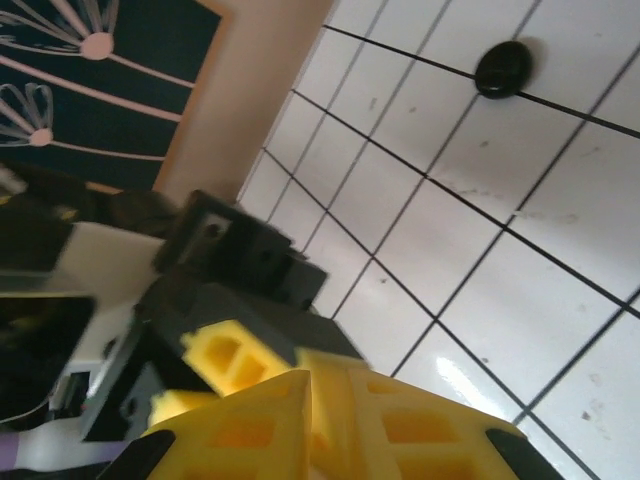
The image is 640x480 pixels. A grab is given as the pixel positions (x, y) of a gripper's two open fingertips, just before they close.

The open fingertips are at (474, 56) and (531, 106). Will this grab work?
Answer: Yes

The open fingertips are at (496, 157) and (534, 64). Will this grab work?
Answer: No

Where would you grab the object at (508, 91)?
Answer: [[472, 104], [543, 40]]

